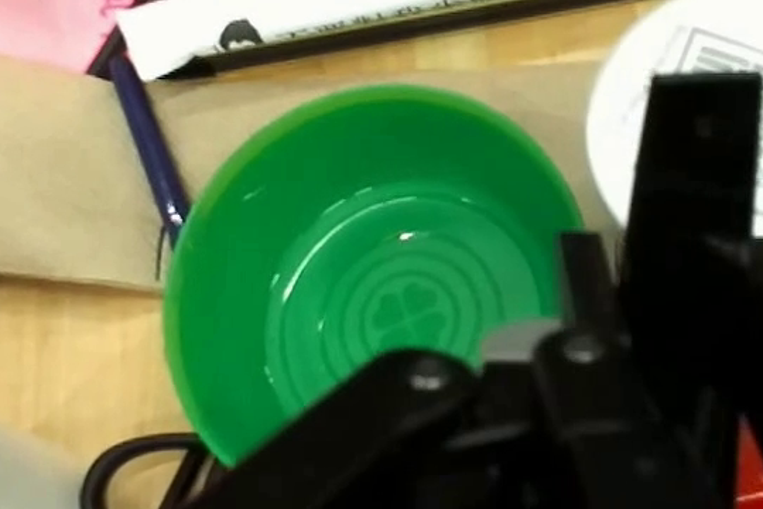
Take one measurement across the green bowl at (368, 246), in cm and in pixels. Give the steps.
Real span ~ 11.8 cm
Opposite edges: (164, 327), (553, 166)
Span in pixels = sqrt((553 - 164)**2 + (327 - 166)**2) = 421 px
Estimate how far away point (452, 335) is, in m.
0.317
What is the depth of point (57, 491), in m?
0.305
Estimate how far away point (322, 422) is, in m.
0.109
